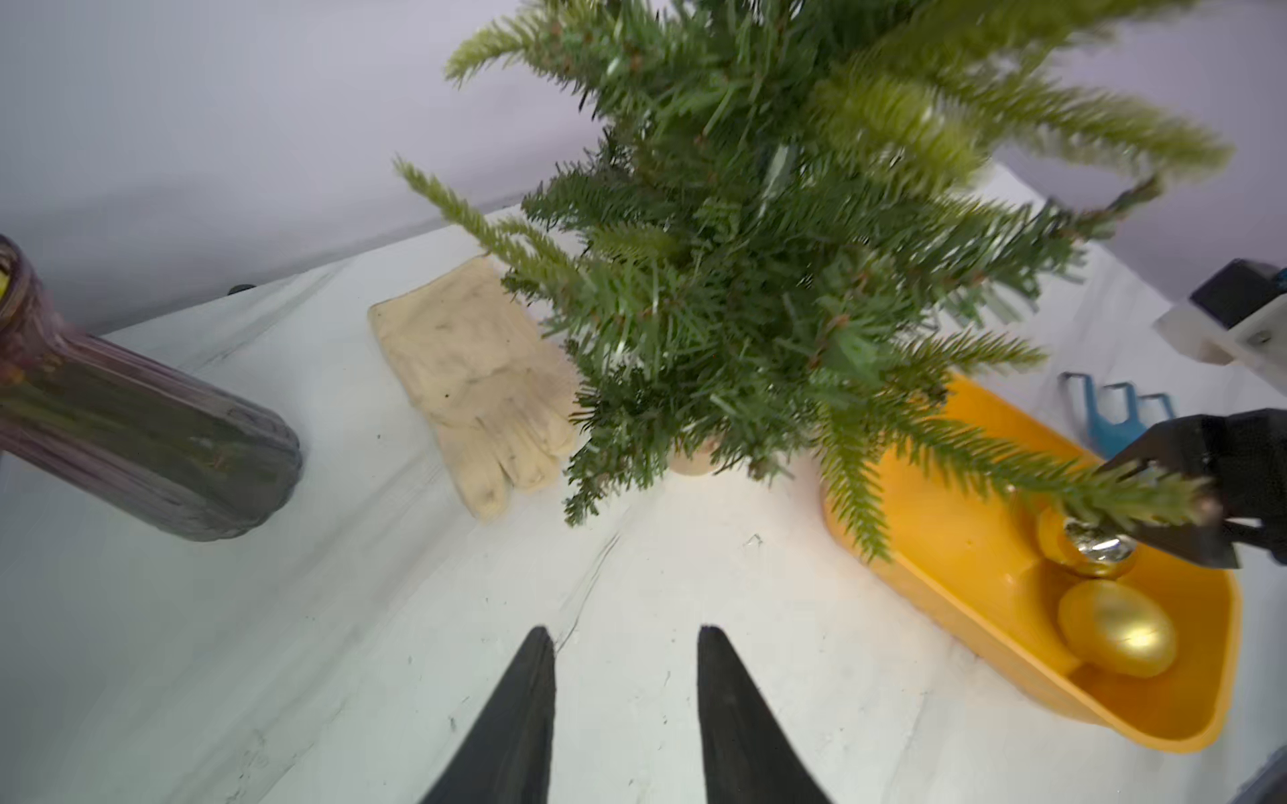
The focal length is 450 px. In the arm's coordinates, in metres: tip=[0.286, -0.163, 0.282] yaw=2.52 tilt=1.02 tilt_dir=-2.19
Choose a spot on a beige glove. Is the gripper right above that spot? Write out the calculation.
Beige glove: pixel (480, 376)
Spot straight below the gripper: (632, 681)
Offset right in the image ≈ -0.143 m
Offset up in the image ≈ 0.231 m
Image right, in the arm's axes = (cos(yaw), sin(yaw)) = (cos(2.52), sin(2.52)) = (-0.813, 0.582)
Image up, in the arm's axes = (-sin(yaw), cos(yaw)) = (-0.582, -0.813)
Move = offset right × image right + offset up × image up = -0.143 × (-0.813, 0.582) + 0.231 × (-0.582, -0.813) = (-0.018, -0.271) m
Goal = tip + move = (0.286, -0.163) + (-0.018, -0.271) = (0.268, -0.434) m
Length of the move = √((-0.018)² + (-0.271)²) = 0.272 m
Lined up (within 0.02 m)? 0.272 ≥ 0.02, so no
